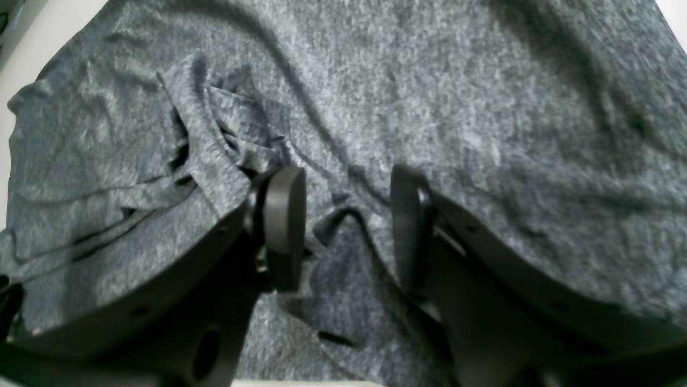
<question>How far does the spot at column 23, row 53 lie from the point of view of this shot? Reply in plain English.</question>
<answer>The spot at column 23, row 53 is at a depth of 438 millimeters.</answer>
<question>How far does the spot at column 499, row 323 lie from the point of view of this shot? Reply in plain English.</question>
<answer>The spot at column 499, row 323 is at a depth of 62 millimeters.</answer>
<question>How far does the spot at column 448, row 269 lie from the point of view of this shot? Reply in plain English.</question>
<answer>The spot at column 448, row 269 is at a depth of 80 millimeters.</answer>
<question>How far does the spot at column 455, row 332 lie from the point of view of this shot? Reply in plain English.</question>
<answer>The spot at column 455, row 332 is at a depth of 78 millimeters.</answer>
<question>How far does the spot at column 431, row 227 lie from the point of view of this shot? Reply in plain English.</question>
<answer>The spot at column 431, row 227 is at a depth of 86 millimeters.</answer>
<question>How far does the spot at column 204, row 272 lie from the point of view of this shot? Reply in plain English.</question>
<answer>The spot at column 204, row 272 is at a depth of 65 millimeters.</answer>
